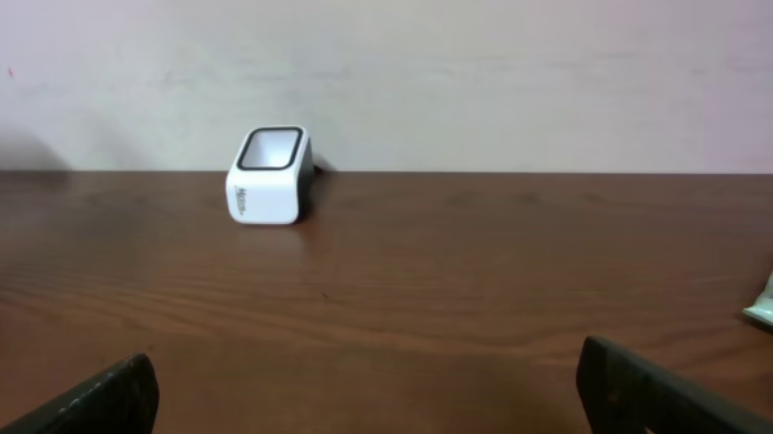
Robot self-check: advance 0.25 m in gripper direction; still short of the packet located at [763, 307]? Answer: no
Q: lateral offset of the packet located at [763, 307] from the end effector's fingertips. Answer: right: 0.307 m
